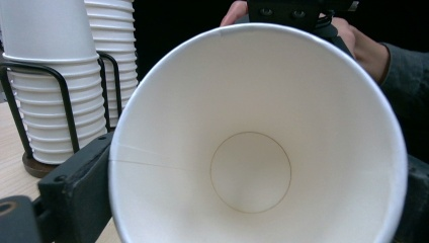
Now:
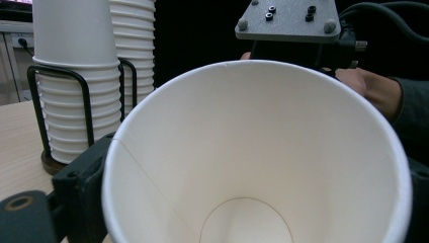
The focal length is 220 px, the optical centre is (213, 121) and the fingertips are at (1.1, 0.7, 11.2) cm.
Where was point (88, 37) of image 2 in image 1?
[62, 30]
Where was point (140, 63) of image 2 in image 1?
[121, 56]
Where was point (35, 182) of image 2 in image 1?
[18, 185]
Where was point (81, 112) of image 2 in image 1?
[61, 110]
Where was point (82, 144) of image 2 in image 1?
[65, 142]
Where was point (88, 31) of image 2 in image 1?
[61, 24]
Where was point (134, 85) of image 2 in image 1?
[116, 79]
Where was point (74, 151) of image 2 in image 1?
[57, 150]
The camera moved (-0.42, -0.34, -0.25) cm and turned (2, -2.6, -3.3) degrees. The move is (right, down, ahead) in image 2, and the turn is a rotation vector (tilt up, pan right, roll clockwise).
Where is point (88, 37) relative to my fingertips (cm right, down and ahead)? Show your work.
In image 1: (62, 30)
Lens distortion: small
With the camera's turn undone = (62, 30) rotated by (-2, 2.6, 3.3) degrees = (83, 33)
Disparity in x = 83 - 88 = -5 px, too small to triangulate
Estimated depth ≈ 22.8 cm
Right of the camera = (x - centre x) · depth / focal length = (88 - 213) · 22.8 / 220 = -13.0 cm
Down from the camera = (y - centre y) · depth / focal length = (37 - 121) · 22.8 / 220 = -8.7 cm
From the fingertips = (right, down, depth) - fingertips = (-13.0, -8.7, 22.8) - (1.1, 0.7, 11.2) = (-14.1, -9.4, 11.6) cm
Between the fingers? no
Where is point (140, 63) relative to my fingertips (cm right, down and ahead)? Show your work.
In image 1: (121, 56)
Lens distortion: small
With the camera's turn undone = (121, 56) rotated by (-2, 2.6, 3.3) degrees = (137, 61)
Disparity in x = 137 - 140 = -3 px, too small to triangulate
Estimated depth ≈ 33.0 cm
Right of the camera ≈ -11.1 cm
Down from the camera ≈ -8.7 cm
From the fingertips = (right, down, depth) - fingertips = (-11.1, -8.7, 33.0) - (1.1, 0.7, 11.2) = (-12.2, -9.4, 21.8) cm
Between the fingers? no
